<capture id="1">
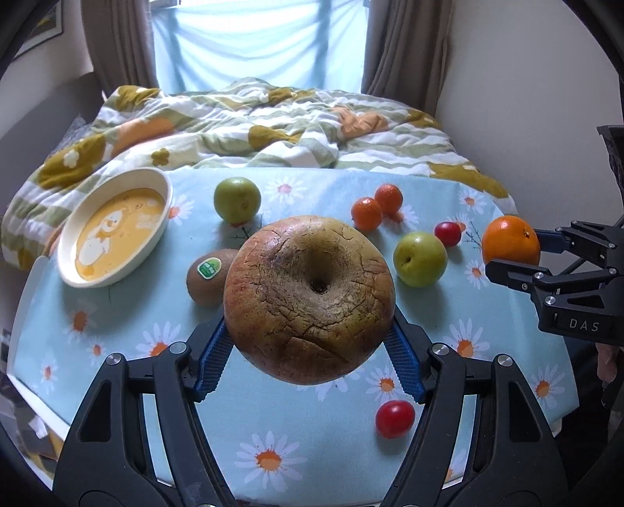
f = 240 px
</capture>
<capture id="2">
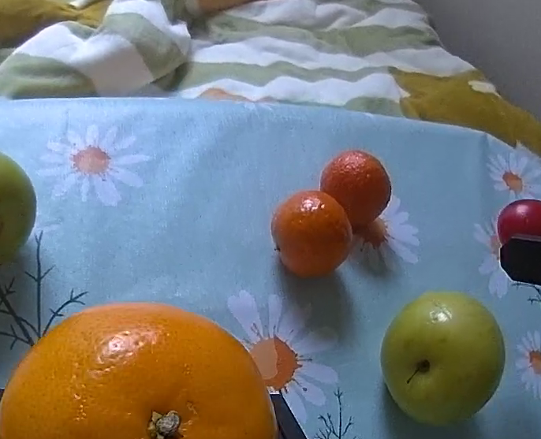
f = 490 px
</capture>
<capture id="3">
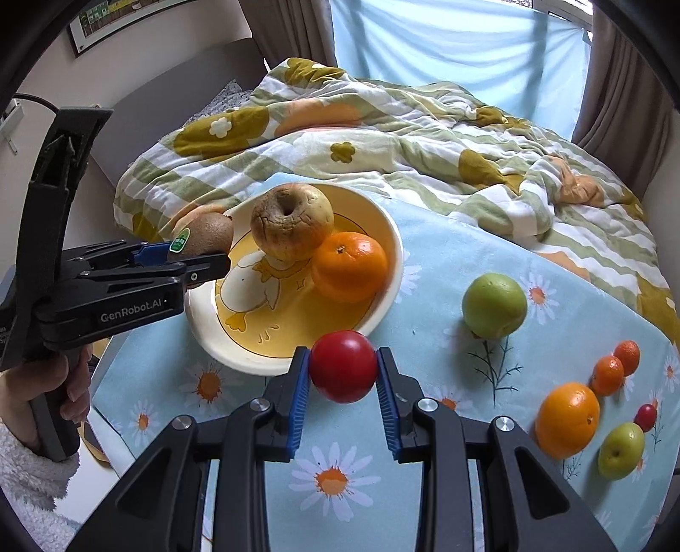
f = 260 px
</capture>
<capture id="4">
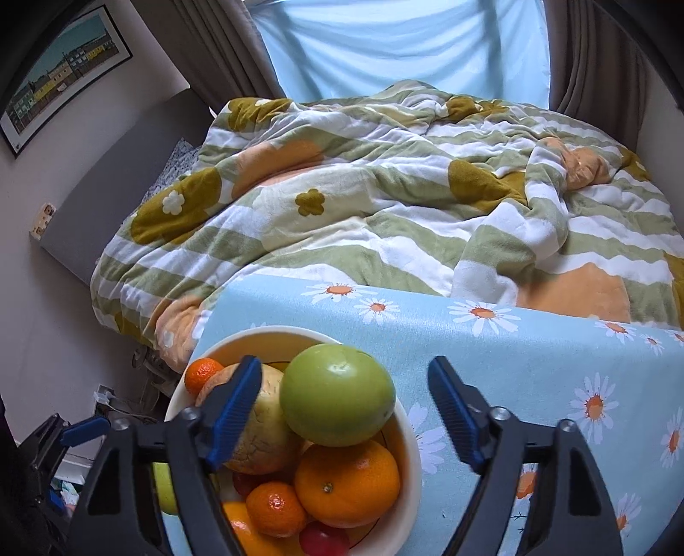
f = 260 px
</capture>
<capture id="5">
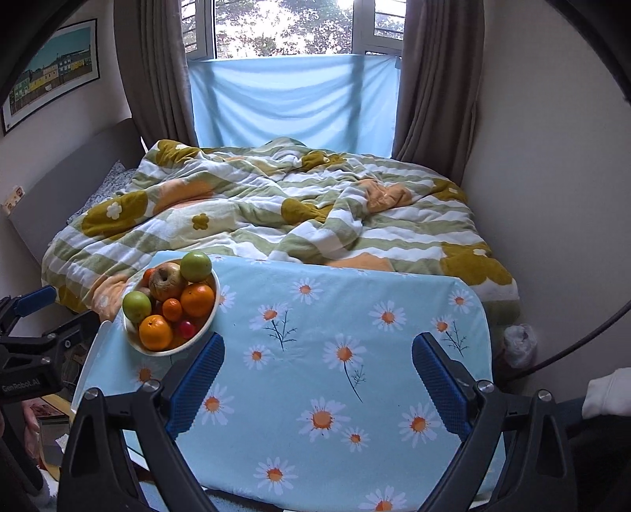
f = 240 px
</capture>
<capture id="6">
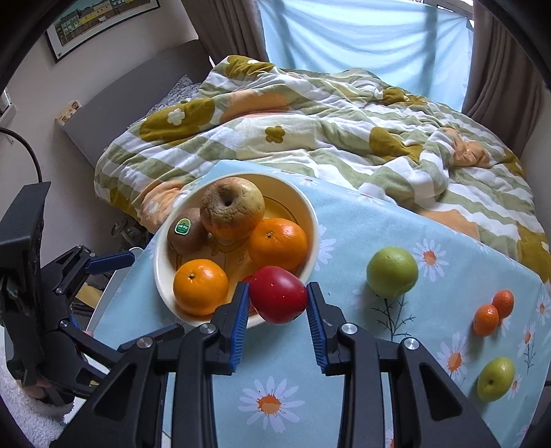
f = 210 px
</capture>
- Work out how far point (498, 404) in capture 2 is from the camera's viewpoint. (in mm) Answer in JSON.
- {"result_mm": 215}
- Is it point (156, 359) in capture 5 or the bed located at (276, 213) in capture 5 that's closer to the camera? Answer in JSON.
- {"result": "point (156, 359) in capture 5"}
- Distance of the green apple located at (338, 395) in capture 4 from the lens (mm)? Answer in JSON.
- {"result_mm": 105}
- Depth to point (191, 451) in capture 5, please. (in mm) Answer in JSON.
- {"result_mm": 227}
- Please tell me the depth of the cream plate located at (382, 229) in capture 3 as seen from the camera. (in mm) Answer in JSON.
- {"result_mm": 224}
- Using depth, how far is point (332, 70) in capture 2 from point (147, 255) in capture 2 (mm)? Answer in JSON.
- {"result_mm": 516}
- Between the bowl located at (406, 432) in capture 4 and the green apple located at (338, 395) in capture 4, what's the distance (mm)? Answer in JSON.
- {"result_mm": 50}
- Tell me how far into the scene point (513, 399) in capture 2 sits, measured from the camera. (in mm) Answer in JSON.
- {"result_mm": 220}
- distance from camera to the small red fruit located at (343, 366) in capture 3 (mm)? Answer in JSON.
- {"result_mm": 105}
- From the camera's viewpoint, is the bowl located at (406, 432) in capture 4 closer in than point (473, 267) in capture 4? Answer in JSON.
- {"result": true}
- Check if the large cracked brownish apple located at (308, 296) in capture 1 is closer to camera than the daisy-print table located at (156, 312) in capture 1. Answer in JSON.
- {"result": true}
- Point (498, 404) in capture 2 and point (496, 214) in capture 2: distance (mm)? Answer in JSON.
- {"result_mm": 130}
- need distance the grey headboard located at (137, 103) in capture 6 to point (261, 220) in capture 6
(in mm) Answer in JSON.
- {"result_mm": 1216}
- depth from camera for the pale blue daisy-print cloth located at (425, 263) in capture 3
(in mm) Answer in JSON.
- {"result_mm": 234}
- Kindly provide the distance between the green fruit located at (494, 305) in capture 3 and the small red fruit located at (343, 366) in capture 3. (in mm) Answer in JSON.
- {"result_mm": 121}
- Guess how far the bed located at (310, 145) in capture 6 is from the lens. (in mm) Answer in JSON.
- {"result_mm": 598}
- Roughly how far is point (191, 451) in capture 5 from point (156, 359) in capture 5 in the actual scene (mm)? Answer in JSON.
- {"result_mm": 161}
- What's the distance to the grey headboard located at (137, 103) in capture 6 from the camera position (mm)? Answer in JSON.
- {"result_mm": 825}
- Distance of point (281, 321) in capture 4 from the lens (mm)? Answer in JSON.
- {"result_mm": 226}
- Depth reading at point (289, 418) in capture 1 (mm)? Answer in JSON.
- {"result_mm": 147}
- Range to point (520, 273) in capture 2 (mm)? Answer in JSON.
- {"result_mm": 180}
